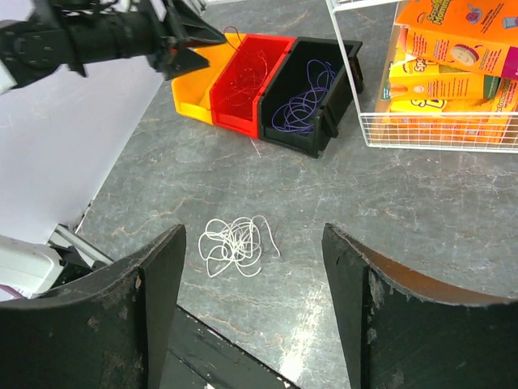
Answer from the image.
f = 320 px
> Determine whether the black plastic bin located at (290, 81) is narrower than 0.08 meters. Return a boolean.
False
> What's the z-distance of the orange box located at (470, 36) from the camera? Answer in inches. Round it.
13 inches
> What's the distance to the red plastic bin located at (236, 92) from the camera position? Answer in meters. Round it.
0.62 meters
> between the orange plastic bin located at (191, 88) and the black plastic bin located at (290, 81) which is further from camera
The orange plastic bin
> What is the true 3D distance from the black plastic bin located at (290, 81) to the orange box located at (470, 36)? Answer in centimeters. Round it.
28 centimeters
